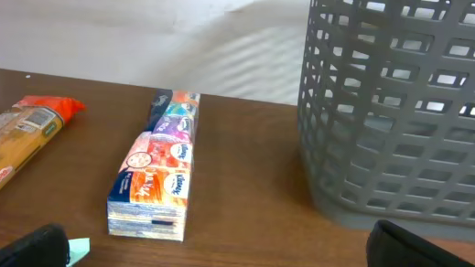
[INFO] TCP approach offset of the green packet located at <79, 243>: 10.6 cm
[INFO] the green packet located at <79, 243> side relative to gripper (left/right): left
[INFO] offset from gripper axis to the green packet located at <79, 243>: left 11.8 cm; down 11.4 cm
